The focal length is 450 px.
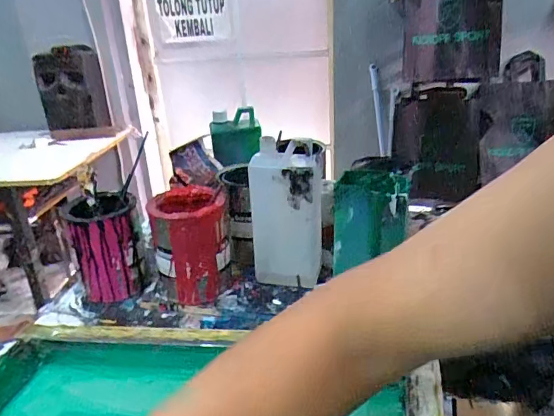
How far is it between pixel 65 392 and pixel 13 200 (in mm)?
1267

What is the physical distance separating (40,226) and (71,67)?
2.303 ft

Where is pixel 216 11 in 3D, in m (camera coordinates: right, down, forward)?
(-0.268, -0.879, 2.024)

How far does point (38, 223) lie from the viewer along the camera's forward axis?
159.5cm

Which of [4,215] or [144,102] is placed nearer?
[4,215]

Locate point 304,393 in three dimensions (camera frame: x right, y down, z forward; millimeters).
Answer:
(20, 131, 318)

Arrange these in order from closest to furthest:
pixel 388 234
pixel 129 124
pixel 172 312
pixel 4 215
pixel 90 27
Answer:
pixel 388 234 < pixel 172 312 < pixel 4 215 < pixel 90 27 < pixel 129 124

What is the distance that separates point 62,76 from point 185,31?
1.850ft

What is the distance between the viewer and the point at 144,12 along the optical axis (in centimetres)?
195.0

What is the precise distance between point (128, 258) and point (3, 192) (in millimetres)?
1107

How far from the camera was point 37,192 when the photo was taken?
5.101ft

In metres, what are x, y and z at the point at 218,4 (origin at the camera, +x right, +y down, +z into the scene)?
(-0.257, -0.905, 2.006)

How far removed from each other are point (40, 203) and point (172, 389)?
1322 mm

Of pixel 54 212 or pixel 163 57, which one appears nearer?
pixel 54 212

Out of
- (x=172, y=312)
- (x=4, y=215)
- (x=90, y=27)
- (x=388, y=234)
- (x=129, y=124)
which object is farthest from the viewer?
(x=129, y=124)

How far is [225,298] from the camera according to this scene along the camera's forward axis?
26.21 inches

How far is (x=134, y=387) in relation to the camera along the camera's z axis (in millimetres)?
488

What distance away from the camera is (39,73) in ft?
6.140

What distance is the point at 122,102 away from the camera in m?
2.063

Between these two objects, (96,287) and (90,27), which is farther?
(90,27)

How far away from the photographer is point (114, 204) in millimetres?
723

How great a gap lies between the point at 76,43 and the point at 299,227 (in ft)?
5.685

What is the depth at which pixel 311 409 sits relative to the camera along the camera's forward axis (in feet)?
1.046
